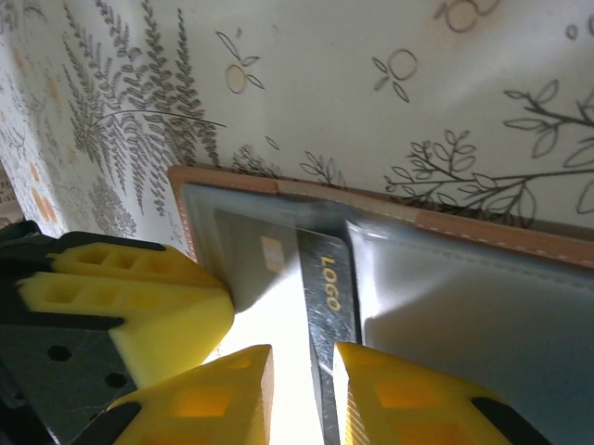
Input: delta depth the point at (97, 324) vs the point at (469, 232)?
a. 1.2 inches
b. 0.6 inches
Output: a
Input: delta depth the point at (106, 116) vs the dark credit card located at (327, 278)?
a. 3.2 inches
b. 6.2 inches
Output: a
Input: delta depth the point at (126, 326) vs the point at (448, 170)?
a. 0.7 inches
b. 1.2 inches
c. 0.4 inches
Output: b
